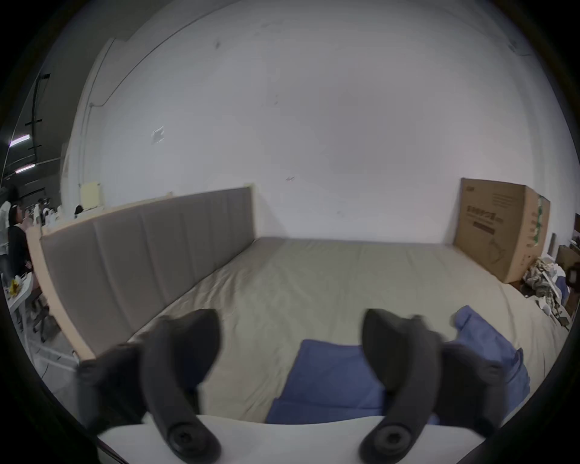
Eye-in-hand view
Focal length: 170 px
Query: Give the depth of pixel [186, 104] relative to the camera.
[1] 67 centimetres
[2] 109 centimetres
Result: [2] 109 centimetres
Query: Give the depth of pixel [165, 108] relative to the camera.
[1] 76 centimetres
[2] 50 centimetres
[3] 33 centimetres
[4] 114 centimetres
Result: [4] 114 centimetres
Query: Give the depth of pixel [184, 139] relative to the camera.
[1] 119 centimetres
[2] 17 centimetres
[3] 32 centimetres
[4] 62 centimetres
Result: [1] 119 centimetres
Query: Give the depth of pixel [359, 204] relative to the camera.
[1] 53 centimetres
[2] 103 centimetres
Result: [2] 103 centimetres
Query: Give the depth of pixel [394, 175] relative to the camera.
[1] 660 centimetres
[2] 92 centimetres
[3] 342 centimetres
[4] 177 centimetres
Result: [2] 92 centimetres
Query: Give the depth of pixel [359, 281] relative to the camera.
[1] 38 centimetres
[2] 102 centimetres
[3] 62 centimetres
[4] 23 centimetres
Result: [3] 62 centimetres
Query: Is pixel [288, 149] less than 52 centimetres away from where the picture was taken?
[1] Yes
[2] No
Result: [2] No
